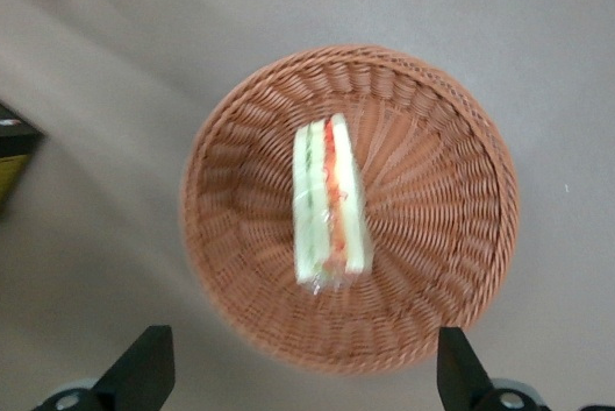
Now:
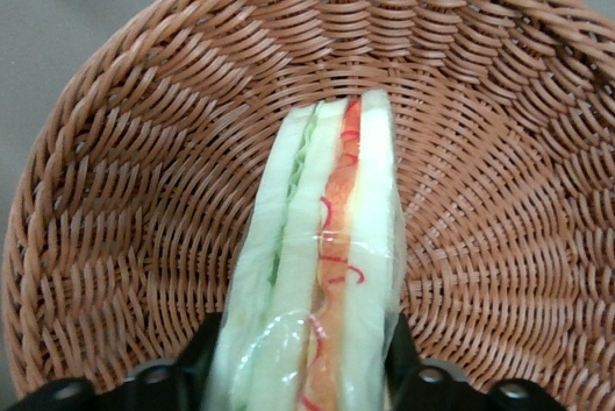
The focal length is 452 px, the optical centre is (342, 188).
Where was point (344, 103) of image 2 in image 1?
[323, 121]
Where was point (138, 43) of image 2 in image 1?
[224, 113]
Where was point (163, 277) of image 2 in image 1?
[248, 220]
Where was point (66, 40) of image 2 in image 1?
[180, 108]
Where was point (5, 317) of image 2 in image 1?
[186, 243]
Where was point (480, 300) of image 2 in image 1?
[410, 209]
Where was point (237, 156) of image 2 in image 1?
[275, 154]
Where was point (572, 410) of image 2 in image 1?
[464, 258]
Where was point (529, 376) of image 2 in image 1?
[442, 245]
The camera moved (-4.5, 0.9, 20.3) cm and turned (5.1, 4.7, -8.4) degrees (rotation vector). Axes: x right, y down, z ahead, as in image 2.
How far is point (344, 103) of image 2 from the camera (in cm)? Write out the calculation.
Same point in image 1: (323, 121)
Lens distortion: small
With the camera's turn undone = (323, 121) rotated by (-5.1, -4.7, 8.4) degrees = (293, 157)
Parallax in y = 157 - 103 = 54 px
Pixels from centre = 157 - 188 = -31 px
Depth = (focal length * move down - pixels from centre * move ahead) / parallax = (452 * 0.9 - (-31) * 20.3) / 54 = (406.8 - (-629.3)) / 54 = 1036.1 / 54 = 19.2 cm
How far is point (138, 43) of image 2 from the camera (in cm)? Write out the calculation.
Same point in image 1: (224, 113)
Lens distortion: small
With the camera's turn undone = (224, 113) rotated by (-5.1, -4.7, 8.4) degrees = (195, 133)
Parallax in y = 133 - 43 = 90 px
Pixels from centre = 133 - 188 = -55 px
Depth = (focal length * move down - pixels from centre * move ahead) / parallax = (452 * 0.9 - (-55) * 20.3) / 90 = (406.8 - (-1116.5)) / 90 = 1523.3 / 90 = 16.9 cm
